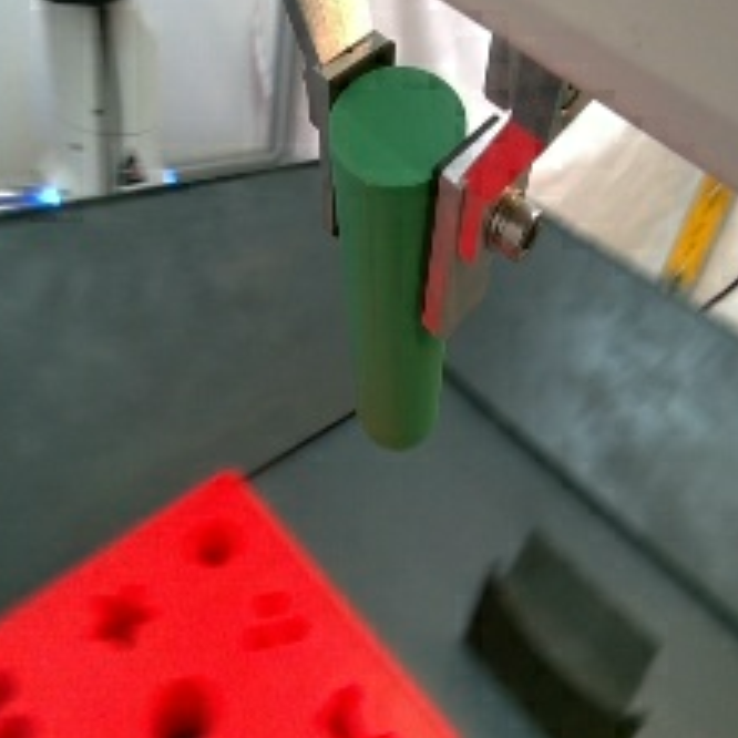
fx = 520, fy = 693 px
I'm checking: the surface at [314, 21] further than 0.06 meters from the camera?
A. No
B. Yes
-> B.
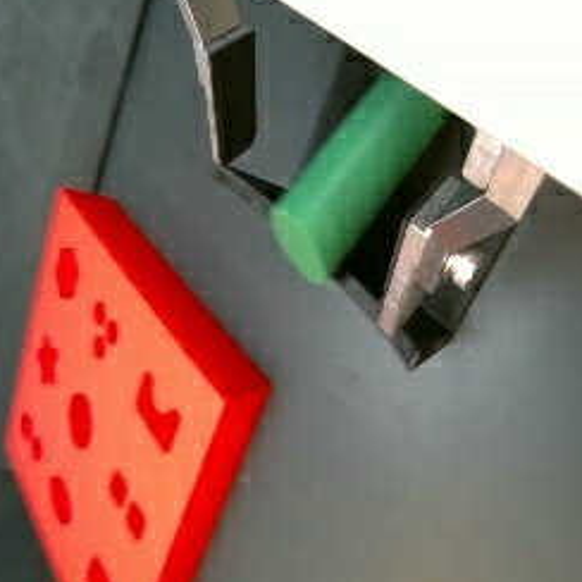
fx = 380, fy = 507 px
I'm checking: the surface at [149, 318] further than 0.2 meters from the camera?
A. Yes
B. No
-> A.
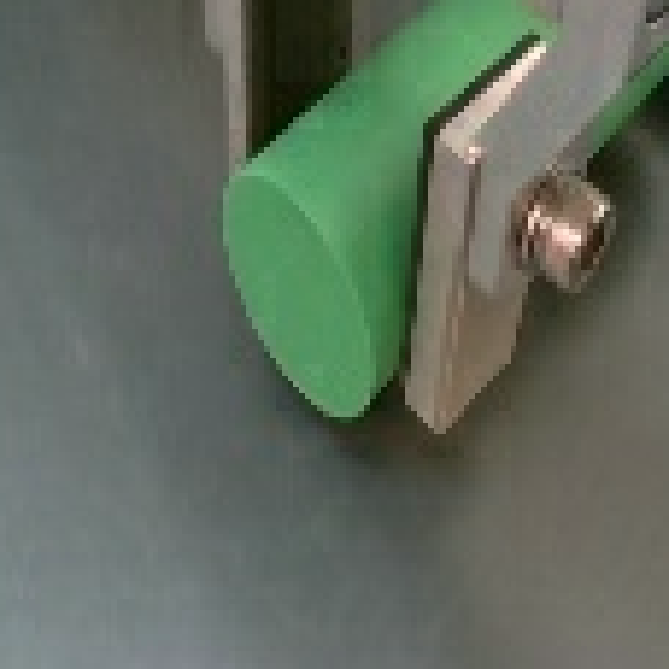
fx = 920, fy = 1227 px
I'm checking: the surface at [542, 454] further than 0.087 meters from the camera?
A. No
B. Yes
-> B.
